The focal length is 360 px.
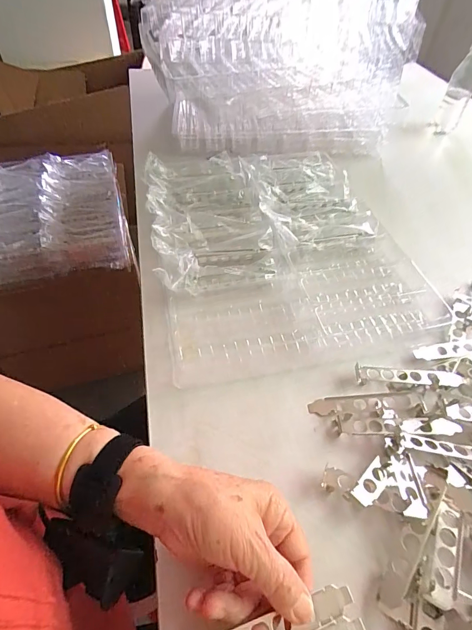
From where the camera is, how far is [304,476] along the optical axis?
0.339 meters

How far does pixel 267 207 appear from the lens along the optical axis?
535 mm

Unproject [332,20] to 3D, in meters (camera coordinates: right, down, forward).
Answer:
(0.145, -0.442, 0.536)

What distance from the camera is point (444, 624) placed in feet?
0.861

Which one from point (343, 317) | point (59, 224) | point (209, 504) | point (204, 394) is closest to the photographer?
point (209, 504)

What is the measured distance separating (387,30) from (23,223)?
793 millimetres

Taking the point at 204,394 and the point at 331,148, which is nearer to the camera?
the point at 204,394

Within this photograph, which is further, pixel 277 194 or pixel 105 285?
pixel 105 285

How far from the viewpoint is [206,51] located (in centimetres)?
60.5

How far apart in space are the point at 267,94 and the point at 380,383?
0.535 meters

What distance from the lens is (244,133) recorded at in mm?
706

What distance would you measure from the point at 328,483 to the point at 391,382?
138mm

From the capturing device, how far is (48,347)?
988 mm

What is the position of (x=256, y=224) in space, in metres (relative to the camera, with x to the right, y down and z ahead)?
(0.030, -0.132, 0.522)

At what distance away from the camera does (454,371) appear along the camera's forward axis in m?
0.401

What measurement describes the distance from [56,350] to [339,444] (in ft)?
2.911

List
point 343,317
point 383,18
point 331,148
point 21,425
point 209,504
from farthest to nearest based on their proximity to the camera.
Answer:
point 331,148 → point 383,18 → point 343,317 → point 21,425 → point 209,504

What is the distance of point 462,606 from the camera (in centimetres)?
26.8

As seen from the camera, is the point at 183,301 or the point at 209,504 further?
the point at 183,301

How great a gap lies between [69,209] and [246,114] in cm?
47.4

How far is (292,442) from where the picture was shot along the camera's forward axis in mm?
357

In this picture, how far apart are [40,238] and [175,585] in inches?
27.87

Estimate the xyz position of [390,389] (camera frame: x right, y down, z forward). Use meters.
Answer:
(0.167, 0.081, 0.388)
